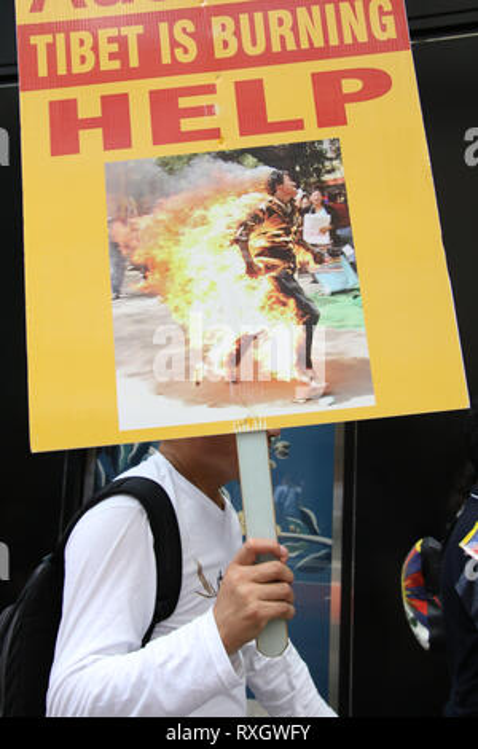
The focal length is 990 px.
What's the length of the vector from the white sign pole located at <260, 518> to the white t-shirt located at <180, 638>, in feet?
0.6 feet.
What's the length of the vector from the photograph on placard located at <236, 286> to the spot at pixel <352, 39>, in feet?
1.3 feet.
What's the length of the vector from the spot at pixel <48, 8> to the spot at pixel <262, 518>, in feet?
2.4 feet.
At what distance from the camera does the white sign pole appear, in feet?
3.9 feet.
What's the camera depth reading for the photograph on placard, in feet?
4.1 feet.
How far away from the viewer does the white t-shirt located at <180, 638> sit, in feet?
3.9 feet.
